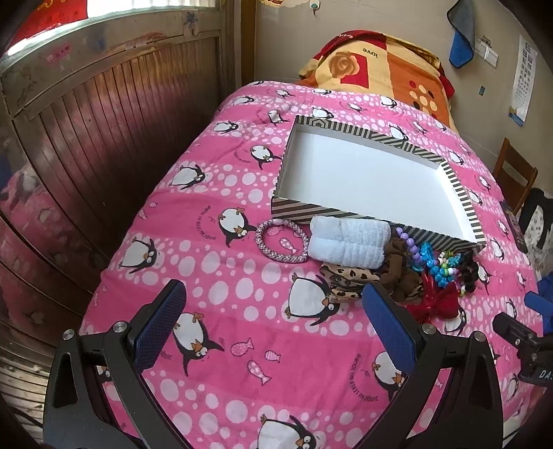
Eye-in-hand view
the wooden panelled wall at pixel (104, 138) range from camera (m)	0.249
distance the red bow at pixel (436, 302) to the surface at (211, 345) (m)	0.233
the red bow at pixel (436, 302) z distance from camera (m)	0.171
